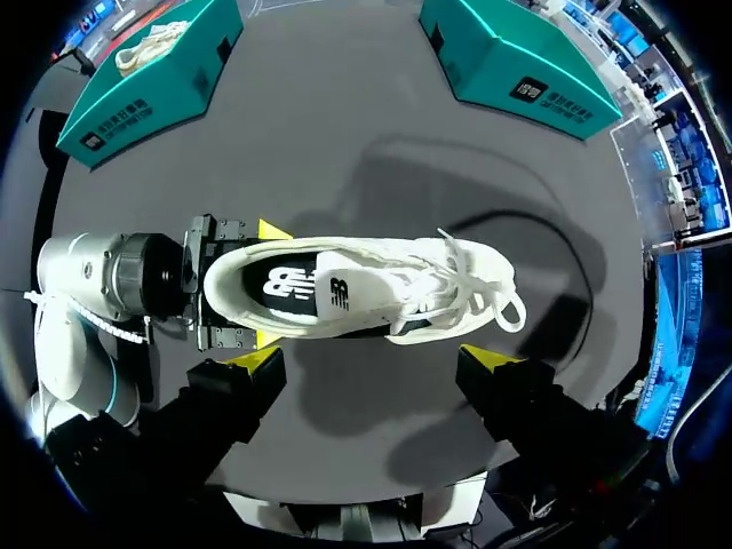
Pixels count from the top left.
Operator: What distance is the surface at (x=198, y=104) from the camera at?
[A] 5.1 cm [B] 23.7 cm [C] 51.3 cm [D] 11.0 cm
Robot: B
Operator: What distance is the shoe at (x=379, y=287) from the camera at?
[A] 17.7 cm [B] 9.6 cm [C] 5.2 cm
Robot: A
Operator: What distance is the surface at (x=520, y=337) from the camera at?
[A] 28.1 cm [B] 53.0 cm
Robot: A
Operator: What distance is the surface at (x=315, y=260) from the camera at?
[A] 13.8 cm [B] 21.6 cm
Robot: B
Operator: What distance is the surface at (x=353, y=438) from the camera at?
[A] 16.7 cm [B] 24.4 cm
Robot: B
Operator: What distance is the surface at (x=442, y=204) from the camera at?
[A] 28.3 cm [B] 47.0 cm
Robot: A
